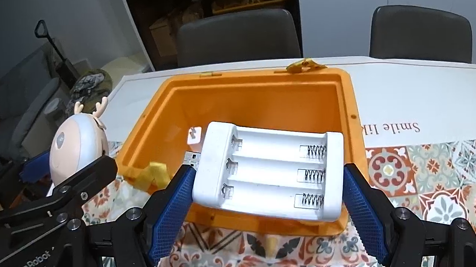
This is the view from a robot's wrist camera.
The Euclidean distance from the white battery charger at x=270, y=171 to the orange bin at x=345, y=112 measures 0.175 meters.
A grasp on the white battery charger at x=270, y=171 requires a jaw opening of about 0.045 meters.
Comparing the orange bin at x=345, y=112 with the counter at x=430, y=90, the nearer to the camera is the orange bin.
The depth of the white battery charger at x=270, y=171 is 0.113 meters.
